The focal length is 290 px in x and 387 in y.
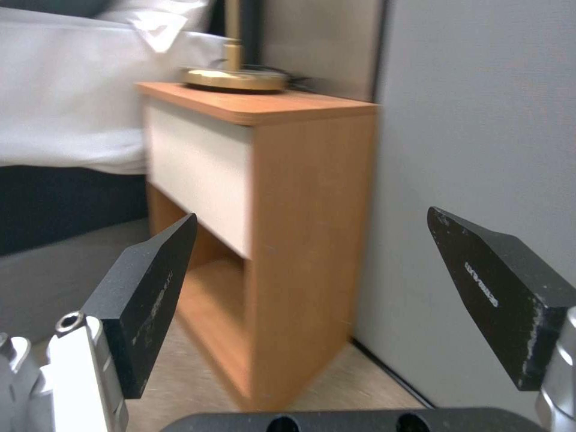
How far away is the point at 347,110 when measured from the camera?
470 millimetres

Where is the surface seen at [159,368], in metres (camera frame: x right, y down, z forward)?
(-0.239, 0.213, 0.541)

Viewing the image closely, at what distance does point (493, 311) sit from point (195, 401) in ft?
1.68

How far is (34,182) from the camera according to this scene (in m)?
0.53

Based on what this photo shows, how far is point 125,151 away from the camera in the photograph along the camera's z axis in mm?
598

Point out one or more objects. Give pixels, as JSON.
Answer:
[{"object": "nightstand", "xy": [258, 209]}]

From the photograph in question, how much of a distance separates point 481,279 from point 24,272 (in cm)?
72.6

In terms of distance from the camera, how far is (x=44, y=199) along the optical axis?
1.786 ft

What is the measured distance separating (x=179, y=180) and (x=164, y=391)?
27.8 cm

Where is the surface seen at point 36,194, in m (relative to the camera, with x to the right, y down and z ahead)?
(-0.465, -0.028, 0.536)

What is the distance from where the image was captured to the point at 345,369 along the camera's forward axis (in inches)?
22.89

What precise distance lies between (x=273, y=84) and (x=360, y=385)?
0.46 meters

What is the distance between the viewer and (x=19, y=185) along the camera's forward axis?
1.696 feet

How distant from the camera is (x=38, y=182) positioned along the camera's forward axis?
21.03 inches

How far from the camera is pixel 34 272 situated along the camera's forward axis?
56.2cm
